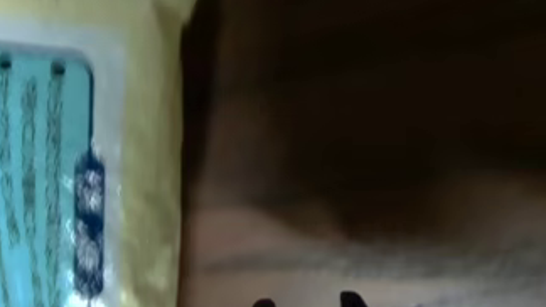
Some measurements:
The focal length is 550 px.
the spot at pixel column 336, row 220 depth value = 113mm
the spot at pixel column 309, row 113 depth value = 110mm
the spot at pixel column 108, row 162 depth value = 98mm
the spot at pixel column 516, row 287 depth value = 105mm
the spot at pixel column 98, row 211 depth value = 102mm
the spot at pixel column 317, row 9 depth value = 105mm
